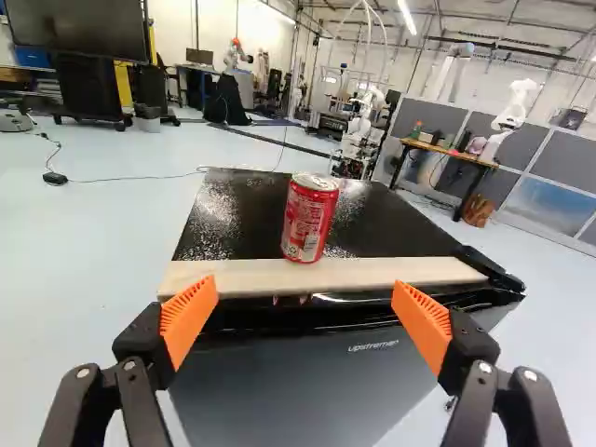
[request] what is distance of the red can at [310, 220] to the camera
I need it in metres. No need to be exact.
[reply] Depth: 0.25 metres.
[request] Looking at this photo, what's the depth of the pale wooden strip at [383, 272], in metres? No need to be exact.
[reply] It's 0.30 metres away.
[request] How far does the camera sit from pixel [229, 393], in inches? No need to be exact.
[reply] I'd estimate 10 inches.
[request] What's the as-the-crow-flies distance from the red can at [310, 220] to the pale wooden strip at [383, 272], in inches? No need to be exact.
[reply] Close to 5 inches.
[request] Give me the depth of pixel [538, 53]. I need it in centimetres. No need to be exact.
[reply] Looks like 552 centimetres.
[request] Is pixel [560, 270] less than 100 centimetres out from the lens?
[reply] No.
